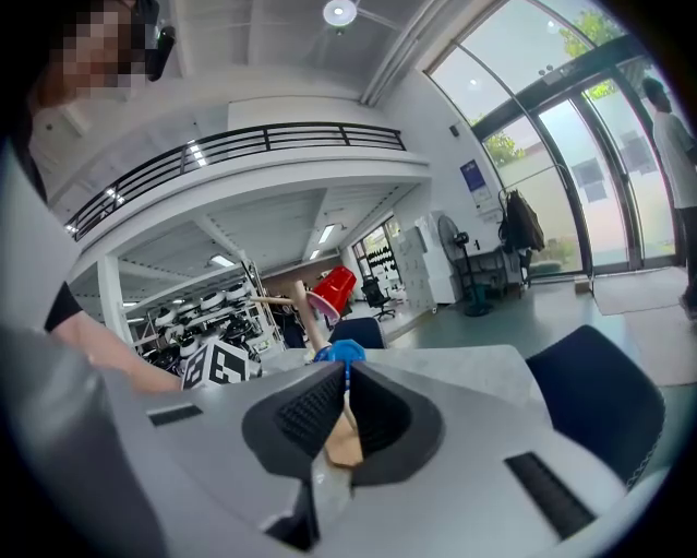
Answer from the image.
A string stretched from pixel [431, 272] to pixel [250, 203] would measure 3.35 m.
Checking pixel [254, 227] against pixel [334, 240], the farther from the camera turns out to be pixel [334, 240].
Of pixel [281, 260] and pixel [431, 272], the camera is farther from pixel [281, 260].
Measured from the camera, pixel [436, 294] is 2.88 m away.
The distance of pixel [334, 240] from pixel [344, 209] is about 1.32 m.
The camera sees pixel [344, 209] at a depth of 3.76 m.
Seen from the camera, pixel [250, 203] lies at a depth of 2.25 m.
